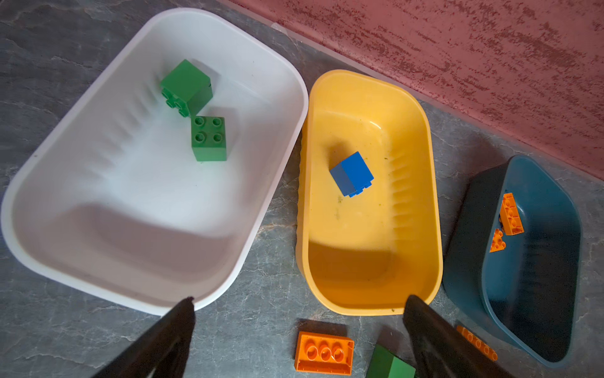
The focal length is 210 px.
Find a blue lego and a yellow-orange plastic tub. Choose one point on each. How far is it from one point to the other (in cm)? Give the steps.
Blue lego: at (351, 174), depth ~ 25.8 cm
Yellow-orange plastic tub: at (368, 247), depth ~ 28.1 cm
Offset across the image ~ 9.3 cm
Depth offset = 28.1 - 25.8 = 2.3 cm
Straight-line distance = sqrt(offset across the image**2 + depth offset**2) = sqrt(9.3**2 + 2.3**2) = 9.6 cm
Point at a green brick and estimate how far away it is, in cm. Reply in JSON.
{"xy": [185, 84], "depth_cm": 22.2}
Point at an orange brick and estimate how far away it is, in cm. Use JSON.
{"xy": [324, 352], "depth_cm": 23.5}
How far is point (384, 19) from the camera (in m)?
0.30
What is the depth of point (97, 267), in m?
0.17
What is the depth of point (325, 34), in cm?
34.2
